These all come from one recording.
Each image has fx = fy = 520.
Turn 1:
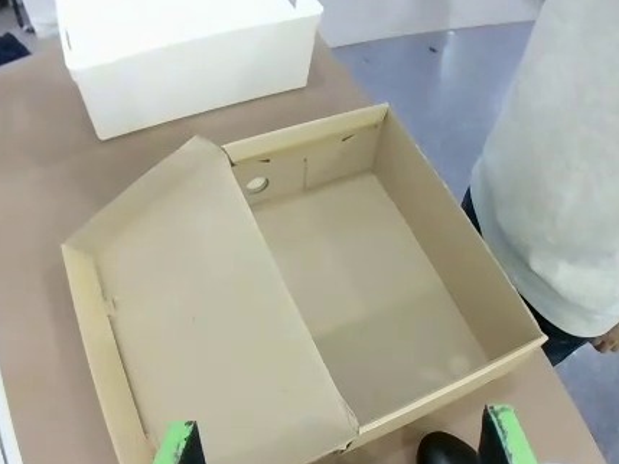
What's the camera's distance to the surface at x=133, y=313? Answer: 543 mm.
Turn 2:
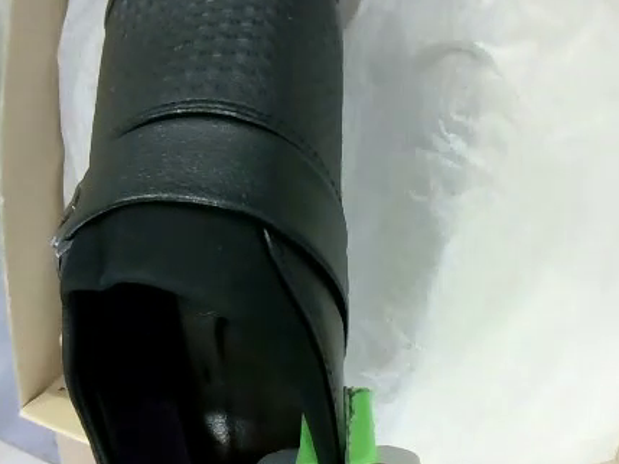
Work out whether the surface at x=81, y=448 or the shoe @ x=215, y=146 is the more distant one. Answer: The surface at x=81, y=448.
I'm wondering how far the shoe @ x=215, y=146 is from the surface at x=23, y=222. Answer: 198 mm.
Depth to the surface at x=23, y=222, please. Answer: 249 mm.
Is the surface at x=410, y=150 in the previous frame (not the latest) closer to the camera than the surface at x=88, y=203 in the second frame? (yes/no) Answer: No.
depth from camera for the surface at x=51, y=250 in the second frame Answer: 282 mm.
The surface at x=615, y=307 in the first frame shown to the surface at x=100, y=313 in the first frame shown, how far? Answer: 664 mm.
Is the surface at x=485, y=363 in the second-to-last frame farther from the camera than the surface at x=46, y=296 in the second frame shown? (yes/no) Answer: Yes.
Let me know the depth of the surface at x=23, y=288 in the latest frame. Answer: 258 mm.
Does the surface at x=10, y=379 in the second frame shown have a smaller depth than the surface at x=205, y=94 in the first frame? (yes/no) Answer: No.
